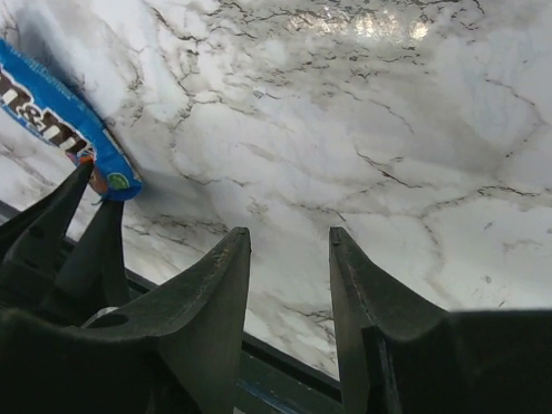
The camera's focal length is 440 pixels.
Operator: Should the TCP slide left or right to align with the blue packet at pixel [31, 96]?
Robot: left
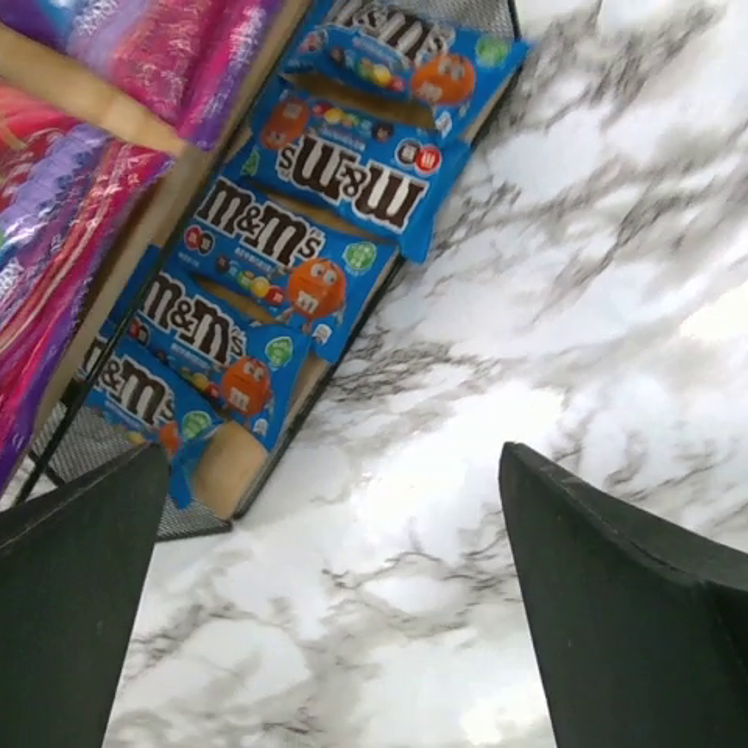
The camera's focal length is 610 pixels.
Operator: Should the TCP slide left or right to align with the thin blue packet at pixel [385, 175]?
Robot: right
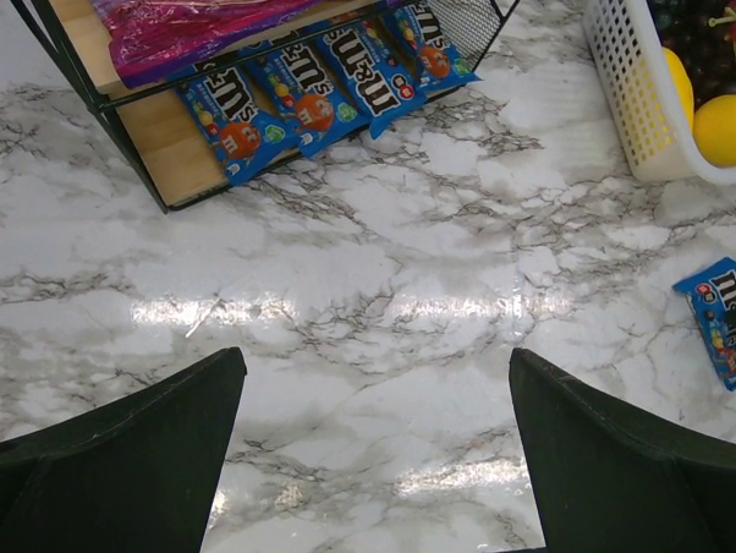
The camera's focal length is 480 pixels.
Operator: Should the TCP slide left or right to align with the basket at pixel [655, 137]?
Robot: right
